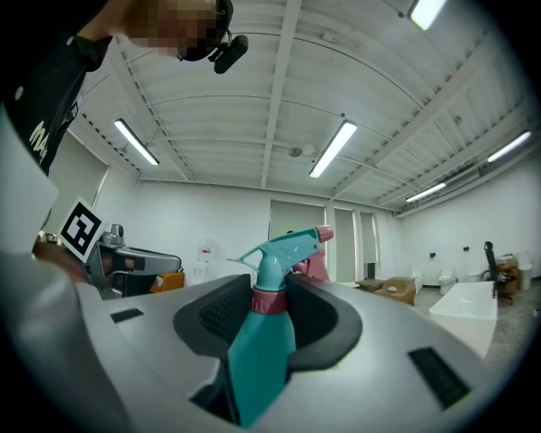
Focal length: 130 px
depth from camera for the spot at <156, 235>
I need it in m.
2.45
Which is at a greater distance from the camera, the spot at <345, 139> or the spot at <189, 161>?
spot at <189, 161>
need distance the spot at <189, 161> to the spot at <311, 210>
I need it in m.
3.15
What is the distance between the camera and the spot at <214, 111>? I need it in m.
1.34
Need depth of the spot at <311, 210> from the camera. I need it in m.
3.29
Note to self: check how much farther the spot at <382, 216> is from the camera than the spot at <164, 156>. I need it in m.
1.21
